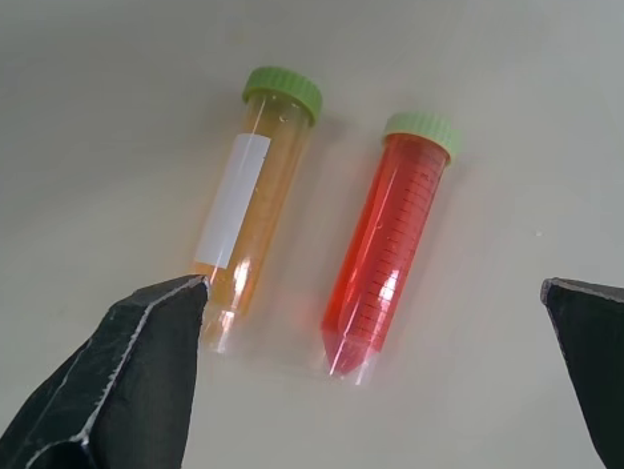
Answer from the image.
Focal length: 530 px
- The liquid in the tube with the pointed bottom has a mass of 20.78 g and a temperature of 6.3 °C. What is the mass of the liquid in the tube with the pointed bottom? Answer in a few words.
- 20.78 g
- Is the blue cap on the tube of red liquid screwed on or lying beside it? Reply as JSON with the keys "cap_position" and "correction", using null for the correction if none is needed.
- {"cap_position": "on the tube", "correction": "The cap is green, not blue."}
- How much is the distance from the red tube at x=383, y=243 to point x=318, y=360?
- About 5.9 cm
- Less than 30 cm from the camera: is that where the red tube at x=383, y=243 is? Answer yes or no.
- Yes
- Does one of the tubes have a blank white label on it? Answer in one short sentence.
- Yes, one of the tubes has a blank white label.
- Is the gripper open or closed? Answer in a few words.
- It is open
